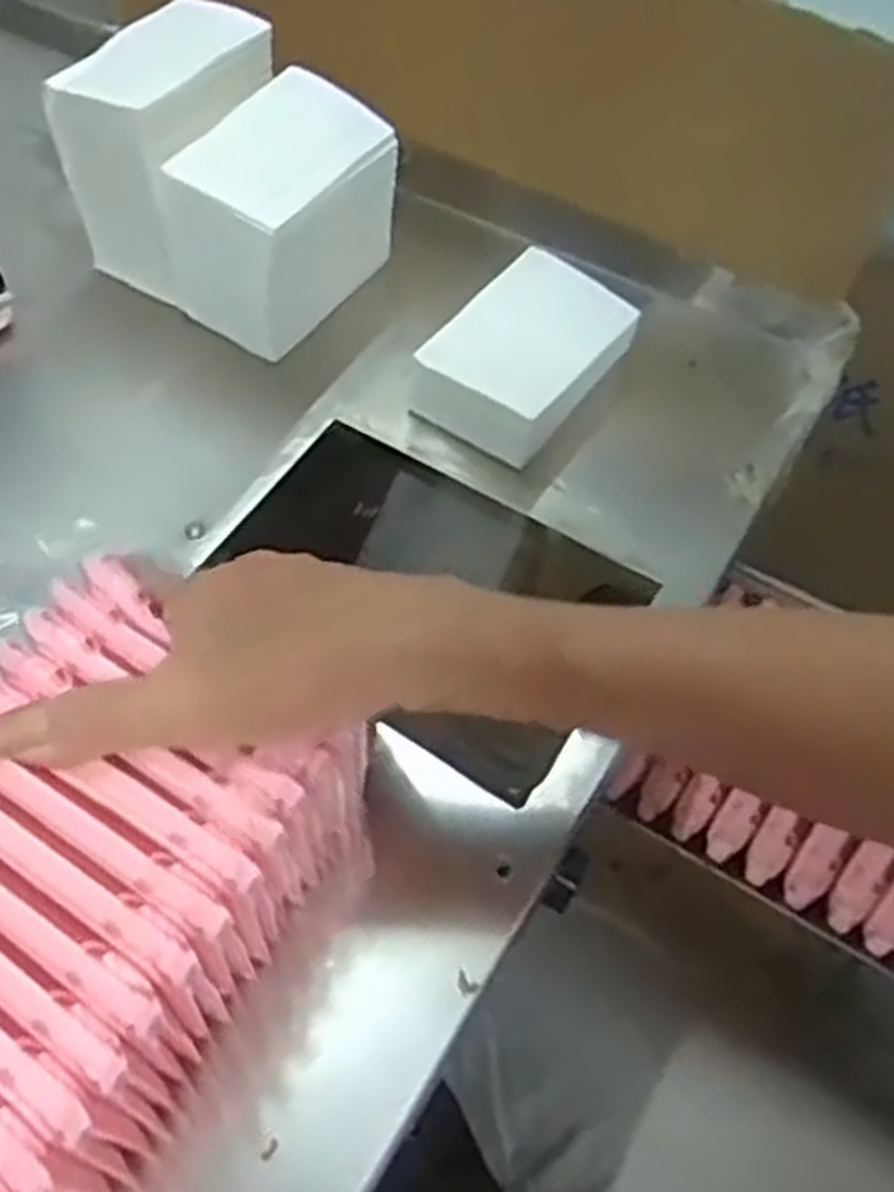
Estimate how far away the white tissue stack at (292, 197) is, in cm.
52.9
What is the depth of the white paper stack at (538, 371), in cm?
50.5
